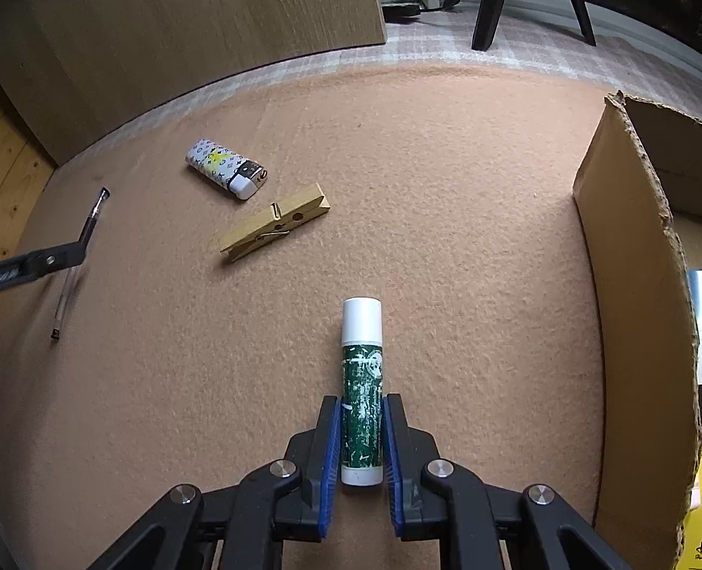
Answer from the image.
(1) Which of the patterned lighter at (226,167) and point (325,525) is at the front, depth-wise? Reply in plain English.
Solution: Point (325,525) is in front.
(2) What's nearer the camera in this picture, the wooden clothespin at (274,223) or the open cardboard box at (636,292)? Reply in plain English.
Solution: The open cardboard box is closer to the camera.
(3) How far into the scene is point (430,469), counting from the camera? In inches, please. Round it. Reply in plain English.
Solution: Roughly 3 inches.
(4) Along the viewing direction, how far away is point (538,71)? In inches, please. Round it. Reply in plain English.
Solution: Roughly 7 inches from the viewpoint.
